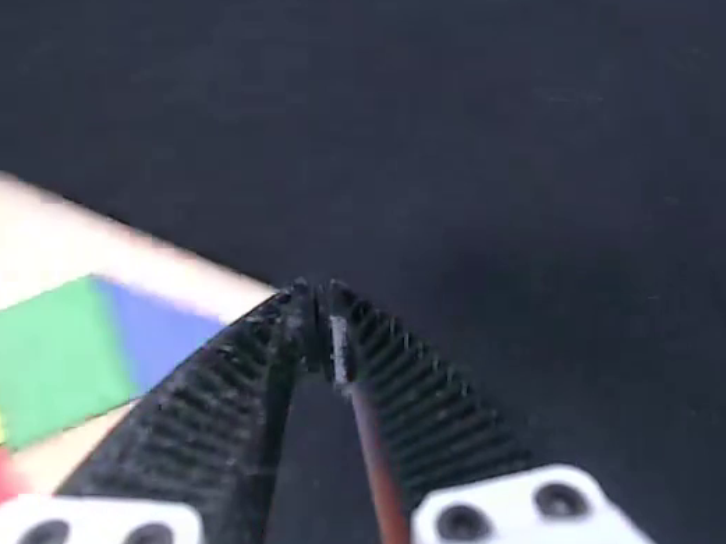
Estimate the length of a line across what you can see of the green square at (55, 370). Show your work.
Real span: about 3.6 cm
Opposite edges: (26, 301), (77, 423)
Apparent span = sqrt((77 - 26)^2 + (423 - 301)^2) = 132 px
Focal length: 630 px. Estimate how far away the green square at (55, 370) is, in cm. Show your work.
Depth = focal length * real span / apparent span = 630 * 3.6 / 132 = 17.2 cm
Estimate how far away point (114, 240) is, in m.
0.176
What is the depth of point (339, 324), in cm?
11.6
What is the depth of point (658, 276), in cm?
20.3
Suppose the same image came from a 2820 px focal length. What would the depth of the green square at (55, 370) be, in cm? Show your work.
Depth = focal length * real span / apparent span = 2820 * 3.6 / 132 = 76.9 cm
